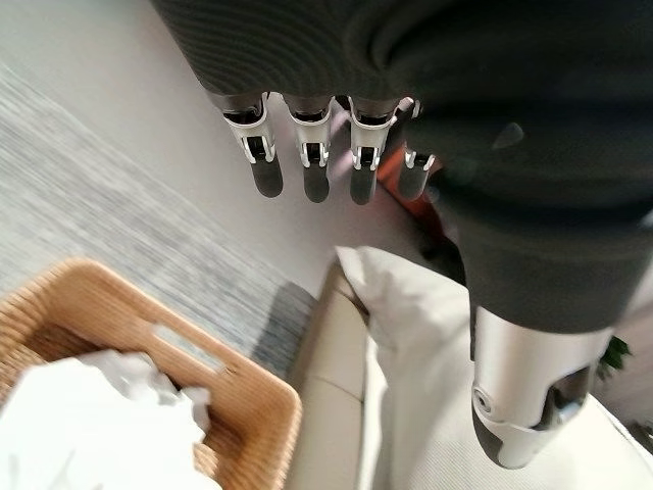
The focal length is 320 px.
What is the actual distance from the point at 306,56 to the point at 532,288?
69 mm

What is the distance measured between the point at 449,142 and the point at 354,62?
26 mm

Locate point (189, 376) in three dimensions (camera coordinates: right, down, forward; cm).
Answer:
(-16.8, 13.1, 37.4)

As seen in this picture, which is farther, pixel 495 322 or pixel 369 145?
pixel 369 145

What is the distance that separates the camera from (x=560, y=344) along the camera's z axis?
73 millimetres

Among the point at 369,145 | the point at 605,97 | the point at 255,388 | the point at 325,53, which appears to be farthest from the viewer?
the point at 255,388

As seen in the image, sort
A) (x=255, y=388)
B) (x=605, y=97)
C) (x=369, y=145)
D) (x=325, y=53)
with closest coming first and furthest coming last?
(x=605, y=97), (x=325, y=53), (x=369, y=145), (x=255, y=388)

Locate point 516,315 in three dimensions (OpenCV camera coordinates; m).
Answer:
(0.042, 0.012, 0.073)

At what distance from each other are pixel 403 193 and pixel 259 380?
0.280 m

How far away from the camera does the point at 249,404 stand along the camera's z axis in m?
0.382

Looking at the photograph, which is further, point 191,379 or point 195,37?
point 191,379

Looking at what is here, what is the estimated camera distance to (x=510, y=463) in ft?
0.340

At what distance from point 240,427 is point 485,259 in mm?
412

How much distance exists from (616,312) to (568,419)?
1.46 inches

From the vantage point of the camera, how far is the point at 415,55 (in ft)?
0.177

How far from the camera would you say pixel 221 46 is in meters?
0.071

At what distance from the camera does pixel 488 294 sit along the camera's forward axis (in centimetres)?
7.5

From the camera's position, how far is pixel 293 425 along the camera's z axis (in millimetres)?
349

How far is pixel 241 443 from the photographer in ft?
1.278

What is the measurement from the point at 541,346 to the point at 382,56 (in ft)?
0.233

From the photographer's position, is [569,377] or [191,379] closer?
[569,377]

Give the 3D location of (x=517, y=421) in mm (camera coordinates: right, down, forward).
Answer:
(52, 45, 91)

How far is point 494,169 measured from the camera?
57 millimetres
